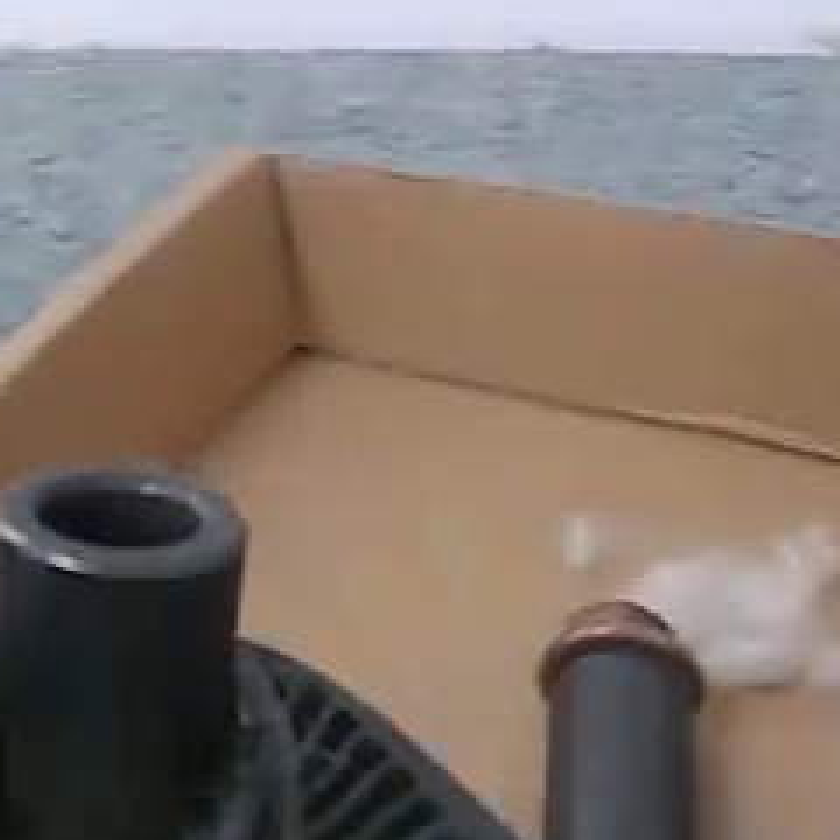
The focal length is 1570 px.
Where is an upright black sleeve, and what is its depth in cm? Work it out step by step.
Pixel: (110, 701)
Opposite edges: (1, 724), (235, 734)
Span in the image = √((235 − 1)² + (734 − 724)²) = 234 px
Real span ≈ 1.7 cm
Distance = focal length × real span / span in the image = 1570 × 1.7 / 234 = 11.4 cm
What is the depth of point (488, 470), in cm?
25.9
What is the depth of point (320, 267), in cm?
28.0
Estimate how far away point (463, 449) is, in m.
0.264
